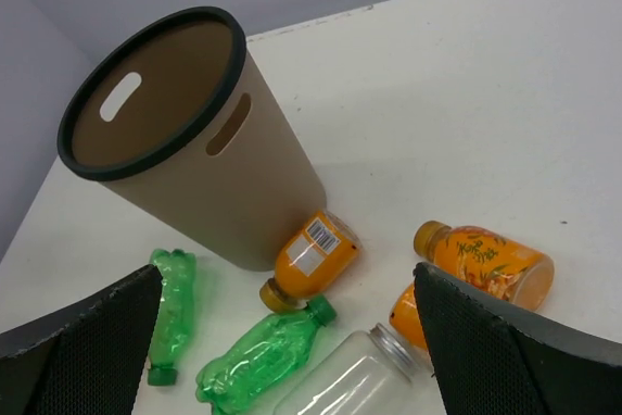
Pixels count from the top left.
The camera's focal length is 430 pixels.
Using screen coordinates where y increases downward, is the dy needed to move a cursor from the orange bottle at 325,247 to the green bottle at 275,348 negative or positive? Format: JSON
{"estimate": "positive"}
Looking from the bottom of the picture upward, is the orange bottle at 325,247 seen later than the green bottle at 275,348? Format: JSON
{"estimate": "yes"}
